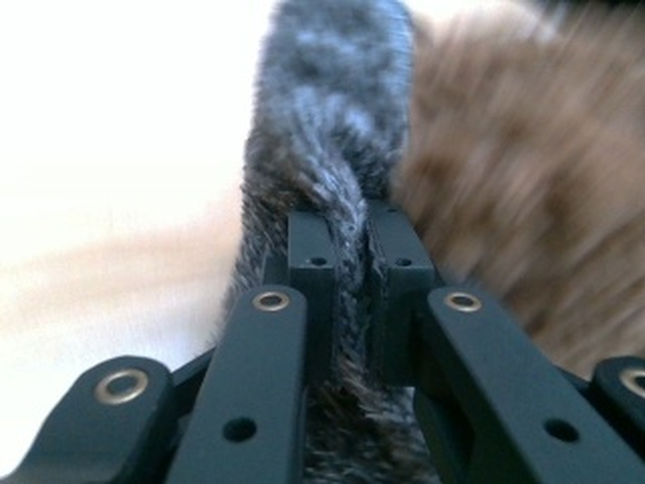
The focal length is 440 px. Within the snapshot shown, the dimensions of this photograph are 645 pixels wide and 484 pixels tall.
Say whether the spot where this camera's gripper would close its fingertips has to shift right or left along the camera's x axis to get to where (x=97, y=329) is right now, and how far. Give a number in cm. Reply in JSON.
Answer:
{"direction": "left", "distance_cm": 8.9}

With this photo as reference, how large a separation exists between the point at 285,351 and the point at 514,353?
34mm

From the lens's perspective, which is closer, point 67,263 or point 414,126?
point 414,126

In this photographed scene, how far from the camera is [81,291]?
17.3 cm

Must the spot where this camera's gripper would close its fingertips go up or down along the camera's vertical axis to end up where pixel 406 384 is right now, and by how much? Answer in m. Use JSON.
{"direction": "down", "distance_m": 0.034}

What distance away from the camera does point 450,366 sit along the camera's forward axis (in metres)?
0.067

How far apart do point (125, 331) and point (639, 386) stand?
0.531 ft

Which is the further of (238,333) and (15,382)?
(15,382)

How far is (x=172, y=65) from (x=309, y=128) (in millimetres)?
200

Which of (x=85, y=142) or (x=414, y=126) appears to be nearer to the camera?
(x=414, y=126)

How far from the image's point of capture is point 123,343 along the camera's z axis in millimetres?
165

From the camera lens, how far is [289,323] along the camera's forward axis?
0.071 m

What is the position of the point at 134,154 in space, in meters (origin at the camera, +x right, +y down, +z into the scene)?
(-0.097, -0.045, 0.222)

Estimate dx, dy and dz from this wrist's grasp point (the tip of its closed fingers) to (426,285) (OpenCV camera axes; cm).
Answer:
(1.7, 1.3, -2.2)

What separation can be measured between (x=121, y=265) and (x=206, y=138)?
0.092 m

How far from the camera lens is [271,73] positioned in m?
0.121

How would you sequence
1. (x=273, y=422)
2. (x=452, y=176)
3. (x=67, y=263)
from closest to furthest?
(x=273, y=422)
(x=452, y=176)
(x=67, y=263)

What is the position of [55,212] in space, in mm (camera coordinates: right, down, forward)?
(-118, -13, 191)

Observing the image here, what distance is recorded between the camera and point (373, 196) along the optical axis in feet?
0.400

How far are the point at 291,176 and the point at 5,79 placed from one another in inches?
8.34

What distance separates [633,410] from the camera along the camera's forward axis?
5.6 cm

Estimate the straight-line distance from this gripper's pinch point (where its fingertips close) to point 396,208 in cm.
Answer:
1.7

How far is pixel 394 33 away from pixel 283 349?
0.105 metres

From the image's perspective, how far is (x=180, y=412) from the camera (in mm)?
66

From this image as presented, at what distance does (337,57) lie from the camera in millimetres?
124

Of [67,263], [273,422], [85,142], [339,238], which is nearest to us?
[273,422]

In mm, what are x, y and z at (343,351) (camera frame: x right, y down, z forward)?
(5, 24, 97)
